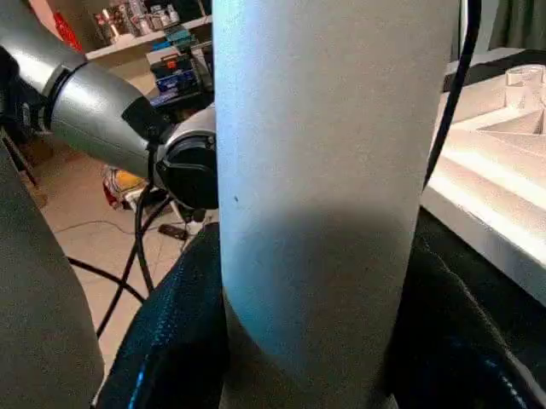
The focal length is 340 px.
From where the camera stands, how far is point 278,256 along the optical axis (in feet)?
0.198

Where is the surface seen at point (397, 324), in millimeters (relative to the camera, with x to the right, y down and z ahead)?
(28, 26, 75)

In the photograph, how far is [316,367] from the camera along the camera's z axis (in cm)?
6.8

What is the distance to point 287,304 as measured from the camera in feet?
0.207

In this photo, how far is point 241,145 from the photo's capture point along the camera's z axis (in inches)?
2.27

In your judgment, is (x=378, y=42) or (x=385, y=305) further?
(x=385, y=305)

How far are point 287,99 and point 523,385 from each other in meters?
0.058

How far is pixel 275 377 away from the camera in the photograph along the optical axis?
0.227ft

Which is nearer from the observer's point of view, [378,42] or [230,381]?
[378,42]

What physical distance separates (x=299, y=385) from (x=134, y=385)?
0.108 ft

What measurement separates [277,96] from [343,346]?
1.94 inches

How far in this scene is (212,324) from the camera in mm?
66

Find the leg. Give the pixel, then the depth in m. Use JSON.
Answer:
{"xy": [325, 171], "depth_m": 0.054}

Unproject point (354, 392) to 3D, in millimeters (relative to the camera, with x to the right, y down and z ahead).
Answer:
(18, 40, 73)

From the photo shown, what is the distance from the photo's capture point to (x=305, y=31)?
0.048 metres

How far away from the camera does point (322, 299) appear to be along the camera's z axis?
62 mm

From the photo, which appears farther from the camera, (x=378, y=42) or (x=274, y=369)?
(x=274, y=369)
